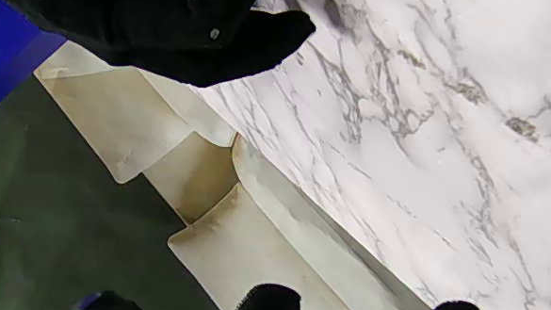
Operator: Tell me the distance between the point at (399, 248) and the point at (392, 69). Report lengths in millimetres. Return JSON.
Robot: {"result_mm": 197}
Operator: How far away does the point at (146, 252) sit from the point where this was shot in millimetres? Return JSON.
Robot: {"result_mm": 753}
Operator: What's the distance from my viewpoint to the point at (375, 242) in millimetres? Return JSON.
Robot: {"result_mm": 435}
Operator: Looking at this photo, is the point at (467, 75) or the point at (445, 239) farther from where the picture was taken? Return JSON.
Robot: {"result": "point at (445, 239)"}
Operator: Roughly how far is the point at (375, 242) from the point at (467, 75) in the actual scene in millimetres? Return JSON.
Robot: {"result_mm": 257}
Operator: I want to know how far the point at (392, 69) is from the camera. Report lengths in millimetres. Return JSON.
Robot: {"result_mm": 240}
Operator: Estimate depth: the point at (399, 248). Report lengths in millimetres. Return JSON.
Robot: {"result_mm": 397}
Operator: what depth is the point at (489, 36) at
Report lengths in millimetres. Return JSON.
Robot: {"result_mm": 179}
